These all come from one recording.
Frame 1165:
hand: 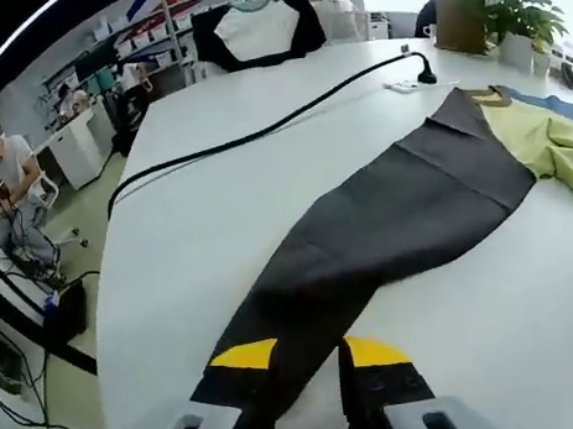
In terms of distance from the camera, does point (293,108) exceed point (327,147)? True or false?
True
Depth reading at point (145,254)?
8 inches
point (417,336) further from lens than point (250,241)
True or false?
False
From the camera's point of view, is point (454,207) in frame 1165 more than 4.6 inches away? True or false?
True
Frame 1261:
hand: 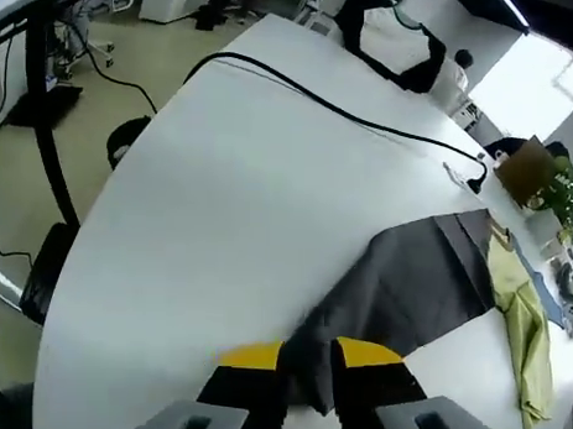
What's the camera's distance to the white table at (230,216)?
7 inches
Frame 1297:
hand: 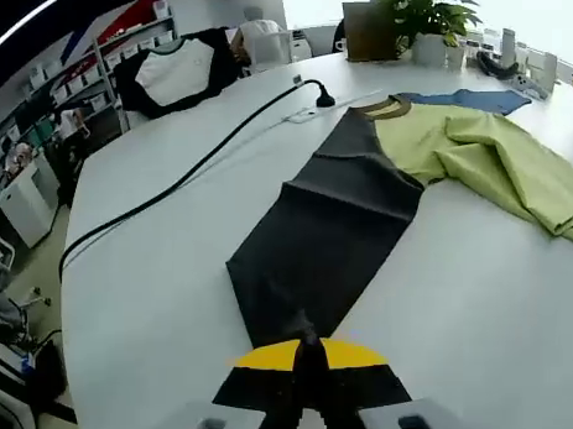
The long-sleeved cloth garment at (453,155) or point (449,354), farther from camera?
The long-sleeved cloth garment at (453,155)
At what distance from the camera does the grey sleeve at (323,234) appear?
9 inches
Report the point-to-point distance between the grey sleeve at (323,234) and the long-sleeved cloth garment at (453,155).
7 inches
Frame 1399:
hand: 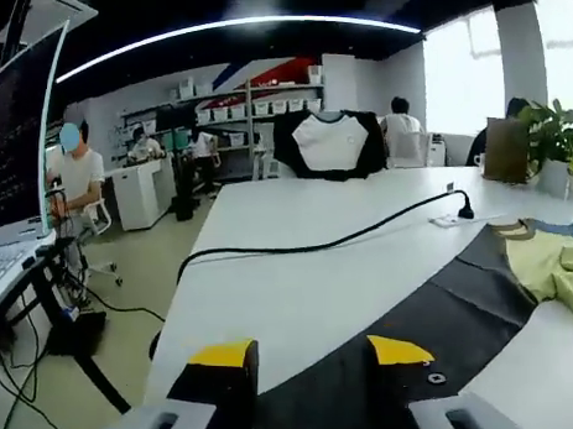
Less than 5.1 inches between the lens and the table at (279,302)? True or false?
False
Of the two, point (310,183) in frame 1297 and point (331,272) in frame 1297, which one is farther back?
Point (310,183) in frame 1297
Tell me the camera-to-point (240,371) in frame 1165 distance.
3 inches
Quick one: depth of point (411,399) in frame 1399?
2 inches
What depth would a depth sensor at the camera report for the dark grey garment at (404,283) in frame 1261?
7 inches
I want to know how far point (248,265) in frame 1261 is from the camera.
6 inches
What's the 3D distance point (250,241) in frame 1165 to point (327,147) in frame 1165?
5 inches
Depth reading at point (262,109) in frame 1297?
16 inches
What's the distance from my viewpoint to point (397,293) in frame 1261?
7 inches
